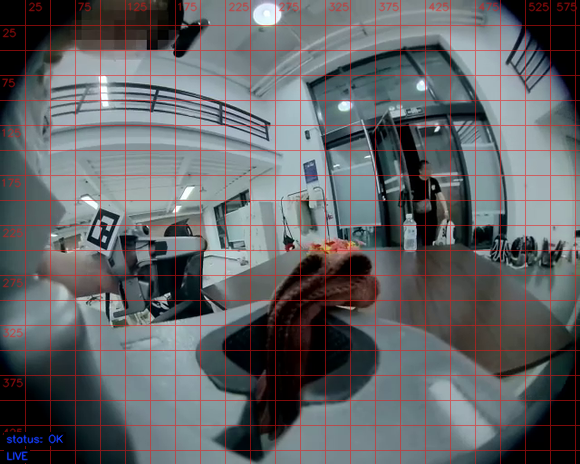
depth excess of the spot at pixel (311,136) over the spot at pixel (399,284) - 218 centimeters
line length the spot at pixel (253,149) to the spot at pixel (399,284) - 307 centimeters
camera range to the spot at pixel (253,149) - 252 centimeters
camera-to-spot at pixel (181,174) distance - 245 centimeters
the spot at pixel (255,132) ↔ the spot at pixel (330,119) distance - 180 centimeters
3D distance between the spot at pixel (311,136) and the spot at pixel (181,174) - 298 centimeters
